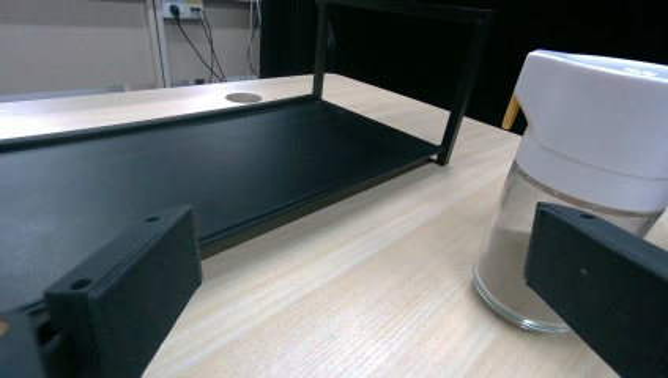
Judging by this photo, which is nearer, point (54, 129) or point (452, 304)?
point (452, 304)

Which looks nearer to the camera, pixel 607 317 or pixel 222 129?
pixel 607 317

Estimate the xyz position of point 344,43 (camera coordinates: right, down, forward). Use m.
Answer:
(0.037, -0.524, 1.222)

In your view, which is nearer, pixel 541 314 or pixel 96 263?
pixel 96 263

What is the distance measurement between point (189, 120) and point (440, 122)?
0.315 m

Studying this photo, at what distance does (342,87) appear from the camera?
1.870 ft

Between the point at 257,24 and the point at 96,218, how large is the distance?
1.775 meters

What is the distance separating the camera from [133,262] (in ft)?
0.202

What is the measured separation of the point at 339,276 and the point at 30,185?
216mm

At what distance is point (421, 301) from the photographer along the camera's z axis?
0.186 m

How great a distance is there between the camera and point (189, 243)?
83 mm

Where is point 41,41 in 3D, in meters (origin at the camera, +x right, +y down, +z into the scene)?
(-1.045, -0.530, 1.216)

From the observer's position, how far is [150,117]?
38.3 cm

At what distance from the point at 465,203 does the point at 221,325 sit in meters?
0.209

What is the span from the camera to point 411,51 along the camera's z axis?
103.7 cm

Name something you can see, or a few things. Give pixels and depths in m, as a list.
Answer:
- jar [578,181]: 0.132 m

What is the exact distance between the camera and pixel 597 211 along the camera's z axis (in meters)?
0.133

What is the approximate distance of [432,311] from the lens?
0.181 meters
